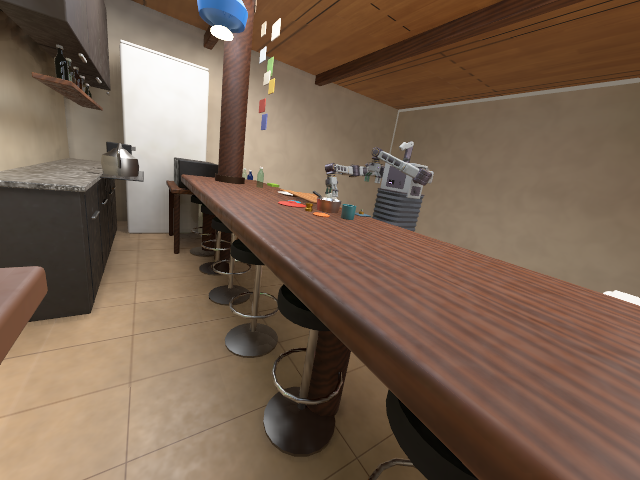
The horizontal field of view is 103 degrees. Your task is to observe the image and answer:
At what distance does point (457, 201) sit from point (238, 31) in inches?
191.17

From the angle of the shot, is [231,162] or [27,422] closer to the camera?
[27,422]

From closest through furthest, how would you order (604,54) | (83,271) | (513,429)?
(513,429) → (83,271) → (604,54)

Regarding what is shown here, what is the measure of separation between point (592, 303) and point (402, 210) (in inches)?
60.95

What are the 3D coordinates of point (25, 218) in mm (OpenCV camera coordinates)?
(-1708, -125, 1477)

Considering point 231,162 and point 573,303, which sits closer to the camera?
point 573,303

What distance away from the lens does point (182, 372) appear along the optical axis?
4.711ft

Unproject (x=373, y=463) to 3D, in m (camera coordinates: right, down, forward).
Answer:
(0.237, 0.990, 1.128)

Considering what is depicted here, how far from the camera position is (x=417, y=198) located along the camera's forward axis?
2.322 m

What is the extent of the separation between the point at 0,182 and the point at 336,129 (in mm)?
5089

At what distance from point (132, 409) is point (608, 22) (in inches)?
186.77

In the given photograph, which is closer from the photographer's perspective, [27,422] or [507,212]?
[27,422]

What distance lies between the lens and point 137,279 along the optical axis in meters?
2.337

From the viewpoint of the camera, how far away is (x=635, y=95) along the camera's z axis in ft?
11.082

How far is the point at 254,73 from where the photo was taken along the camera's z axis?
433.7 centimetres

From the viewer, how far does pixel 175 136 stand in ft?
11.145

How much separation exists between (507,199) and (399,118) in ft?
10.912

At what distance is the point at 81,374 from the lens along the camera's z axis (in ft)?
4.359

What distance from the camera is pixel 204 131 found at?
3.561 metres

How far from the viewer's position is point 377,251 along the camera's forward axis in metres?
1.011

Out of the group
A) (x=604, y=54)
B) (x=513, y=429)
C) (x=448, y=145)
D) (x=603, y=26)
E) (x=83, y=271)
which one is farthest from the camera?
(x=448, y=145)

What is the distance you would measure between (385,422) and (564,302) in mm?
1024

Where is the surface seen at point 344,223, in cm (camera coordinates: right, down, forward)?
(14.3, -9.6, 148.9)
